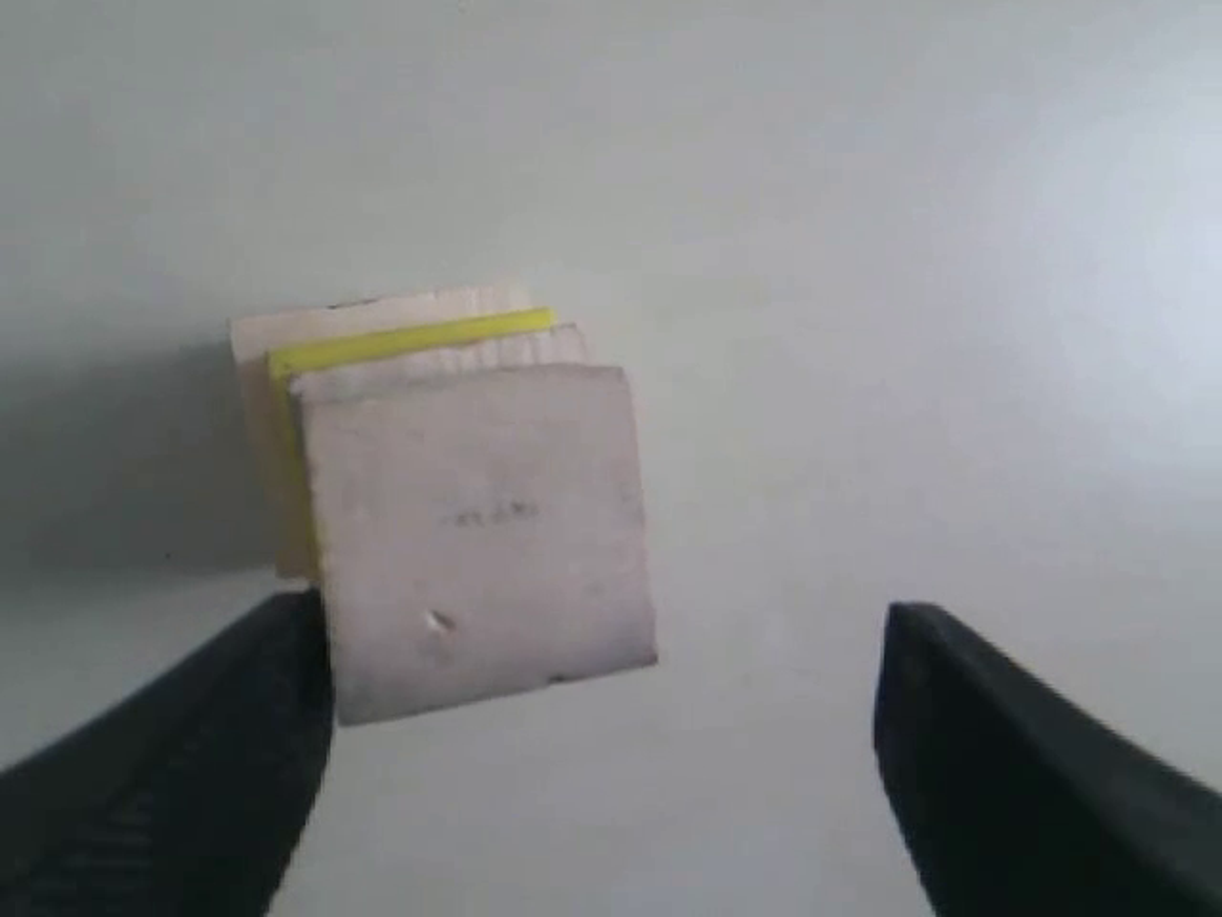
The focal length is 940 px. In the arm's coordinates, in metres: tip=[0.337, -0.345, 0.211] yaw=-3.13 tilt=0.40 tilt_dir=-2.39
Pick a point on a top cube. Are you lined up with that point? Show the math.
Top cube: pixel (482, 537)
Spot straight below the gripper: (620, 666)
Error right in the image ≈ -0.018 m
Error up in the image ≈ 0.017 m
Image right, in the arm's axes = (cos(yaw), sin(yaw)) = (cos(-3.13), sin(-3.13)) = (-1.000, -0.012)
Image up, in the arm's axes = (-sin(yaw), cos(yaw)) = (0.012, -1.000)
Move = error right × image right + error up × image up = -0.018 × (-1.000, -0.012) + 0.017 × (0.012, -1.000) = (0.018, -0.017) m
Target = tip + move = (0.337, -0.345) + (0.018, -0.017) = (0.355, -0.362) m
Distance to move = √(0.018² + (-0.017)²) = 0.025 m
Lined up (within 0.02 m)? 0.025 ≥ 0.02, so no
